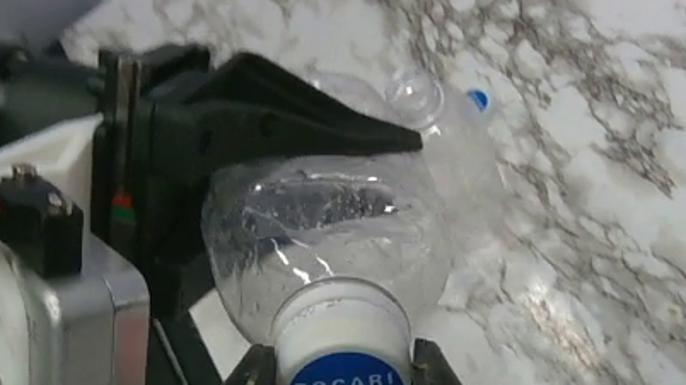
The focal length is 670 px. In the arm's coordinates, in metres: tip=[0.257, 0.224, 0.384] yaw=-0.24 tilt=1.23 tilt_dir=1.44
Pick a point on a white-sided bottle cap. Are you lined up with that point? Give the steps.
White-sided bottle cap: at (340, 331)
Spot straight below the gripper: (349, 356)
Offset right in the image ≈ 0.005 m
Offset up in the image ≈ 0.001 m
Image right, in the arm's axes = (cos(yaw), sin(yaw)) = (cos(-0.24), sin(-0.24)) = (0.971, -0.238)
Image up, in the arm's axes = (-sin(yaw), cos(yaw)) = (0.238, 0.971)
Move = offset right × image right + offset up × image up = 0.005 × (0.971, -0.238) + 0.001 × (0.238, 0.971) = (0.005, 0.000) m
Goal = tip + move = (0.257, 0.224) + (0.005, 0.000) = (0.262, 0.224) m
Distance to move = √(0.005² + 0.000²) = 0.005 m
Lined up (within 0.02 m)? 0.005 < 0.02, so yes
